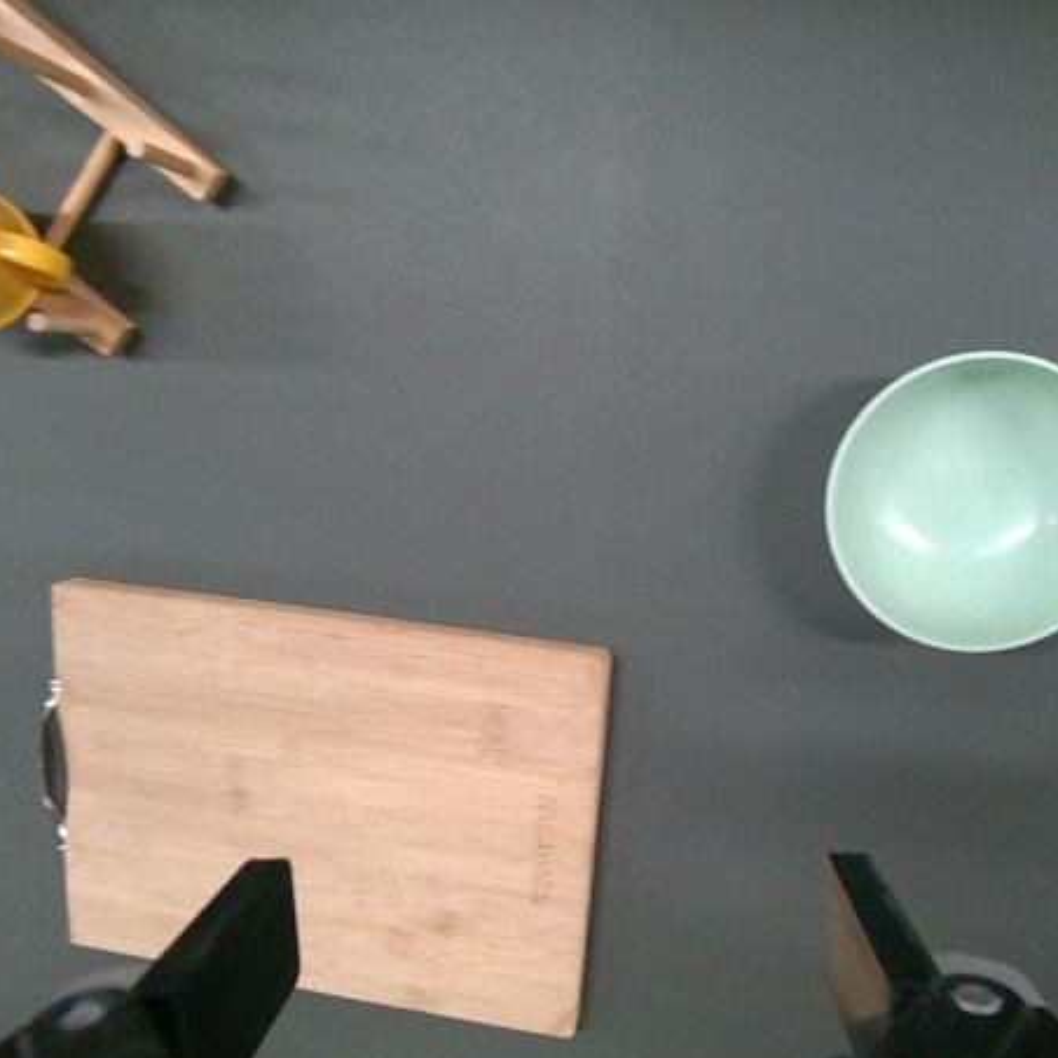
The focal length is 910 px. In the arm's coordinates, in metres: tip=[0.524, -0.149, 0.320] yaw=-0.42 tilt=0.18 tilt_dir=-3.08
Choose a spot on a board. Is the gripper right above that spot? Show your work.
Board: pixel (417, 761)
Spot straight below the gripper: (697, 584)
Gap right in the image: about -0.157 m
Gap up in the image: about -0.102 m
Image right, in the arm's axes = (cos(yaw), sin(yaw)) = (cos(-0.42), sin(-0.42)) = (0.913, -0.408)
Image up, in the arm's axes = (-sin(yaw), cos(yaw)) = (0.408, 0.913)
Move = gap right * image right + gap up * image up = -0.157 * (0.913, -0.408) + (-0.102) * (0.408, 0.913) = (-0.185, -0.029) m
Target = tip + move = (0.524, -0.149) + (-0.185, -0.029) = (0.339, -0.178) m
Length of the move = sqrt((-0.185)^2 + (-0.029)^2) = 0.187 m
Lined up (within 0.02 m)? 0.187 >= 0.02, so no
